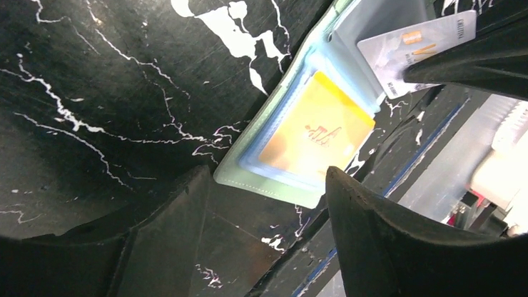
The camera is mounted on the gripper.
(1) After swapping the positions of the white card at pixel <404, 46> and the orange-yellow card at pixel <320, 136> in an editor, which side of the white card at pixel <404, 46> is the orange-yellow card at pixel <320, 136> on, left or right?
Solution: right
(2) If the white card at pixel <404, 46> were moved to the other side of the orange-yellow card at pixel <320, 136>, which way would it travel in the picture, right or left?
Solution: left
